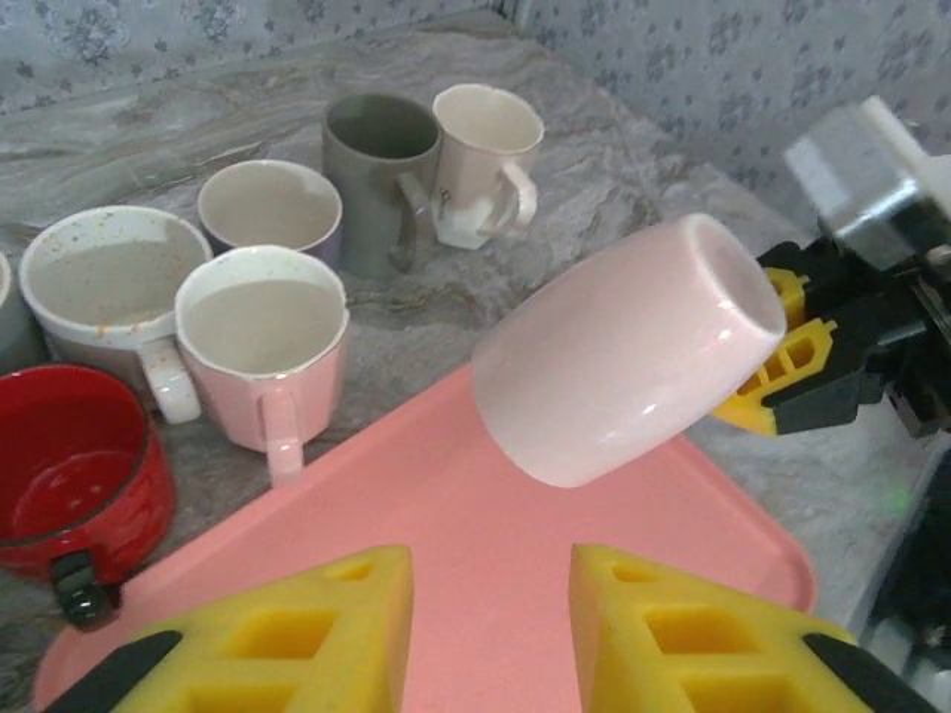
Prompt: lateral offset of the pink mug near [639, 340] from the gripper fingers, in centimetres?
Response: 4.9 cm right.

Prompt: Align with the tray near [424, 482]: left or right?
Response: Left.

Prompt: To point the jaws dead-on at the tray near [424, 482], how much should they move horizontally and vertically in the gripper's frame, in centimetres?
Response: 4.1 cm left, 15.8 cm down.

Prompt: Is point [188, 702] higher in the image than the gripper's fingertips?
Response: Nope.

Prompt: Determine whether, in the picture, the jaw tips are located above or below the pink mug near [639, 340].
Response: Below.

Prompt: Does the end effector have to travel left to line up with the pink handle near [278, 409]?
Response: Yep.

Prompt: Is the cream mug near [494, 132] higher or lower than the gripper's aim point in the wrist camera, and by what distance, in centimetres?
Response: 3.4 cm up.

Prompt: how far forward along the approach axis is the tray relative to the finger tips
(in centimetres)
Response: About 22.9 cm.

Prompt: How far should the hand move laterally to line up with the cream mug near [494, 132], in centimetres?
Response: 0.3 cm right.

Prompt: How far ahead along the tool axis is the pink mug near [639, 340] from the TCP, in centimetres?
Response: About 10.6 cm.

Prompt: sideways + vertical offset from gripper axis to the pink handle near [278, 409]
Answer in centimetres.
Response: 9.8 cm left, 6.7 cm down.

